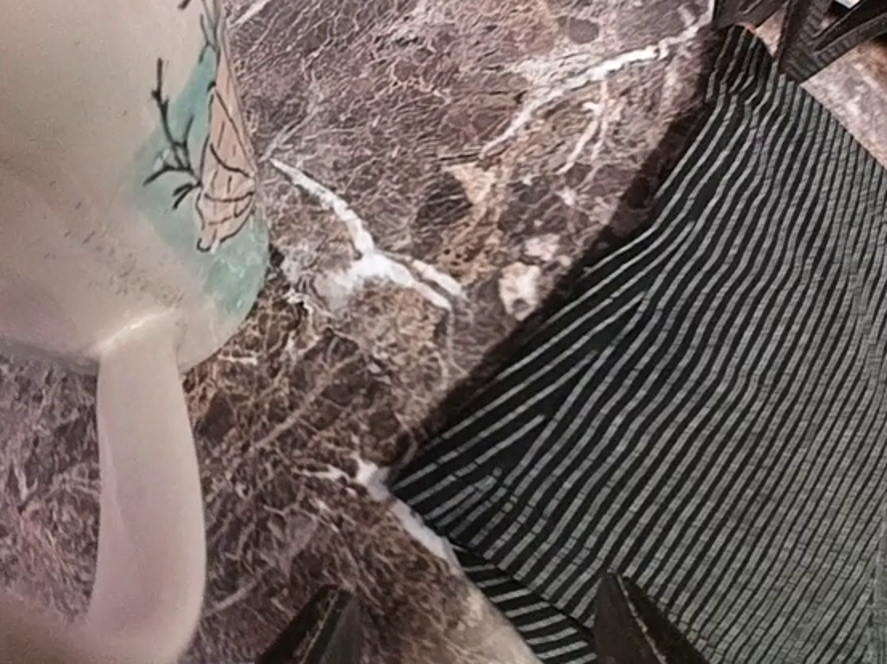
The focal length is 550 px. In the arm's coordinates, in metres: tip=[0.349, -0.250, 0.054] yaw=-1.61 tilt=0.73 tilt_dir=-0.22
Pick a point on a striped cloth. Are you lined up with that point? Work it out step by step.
Striped cloth: pixel (743, 428)
Spot straight below the gripper: (452, 574)
Error right in the image ≈ 0.090 m
Error up in the image ≈ 0.037 m
Image right, in the arm's axes = (cos(yaw), sin(yaw)) = (cos(-1.61), sin(-1.61)) = (-0.039, -0.999)
Image up, in the arm's axes = (-sin(yaw), cos(yaw)) = (0.999, -0.039)
Move = error right × image right + error up × image up = 0.090 × (-0.039, -0.999) + 0.037 × (0.999, -0.039) = (0.033, -0.091) m
New position = tip + move = (0.349, -0.250) + (0.033, -0.091) = (0.382, -0.341) m
Distance to move = √(0.033² + (-0.091)²) = 0.097 m
Lined up (within 0.02 m)? 0.097 ≥ 0.02, so no
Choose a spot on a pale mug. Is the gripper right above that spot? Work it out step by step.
Pale mug: pixel (117, 226)
Spot straight below the gripper: (452, 574)
Error right in the image ≈ -0.054 m
Error up in the image ≈ 0.056 m
Image right, in the arm's axes = (cos(yaw), sin(yaw)) = (cos(-1.61), sin(-1.61)) = (-0.039, -0.999)
Image up, in the arm's axes = (-sin(yaw), cos(yaw)) = (0.999, -0.039)
Move = error right × image right + error up × image up = -0.054 × (-0.039, -0.999) + 0.056 × (0.999, -0.039) = (0.058, 0.052) m
New position = tip + move = (0.349, -0.250) + (0.058, 0.052) = (0.407, -0.198) m
Distance to move = √(0.058² + 0.052²) = 0.078 m
Lined up (within 0.02 m)? 0.078 ≥ 0.02, so no
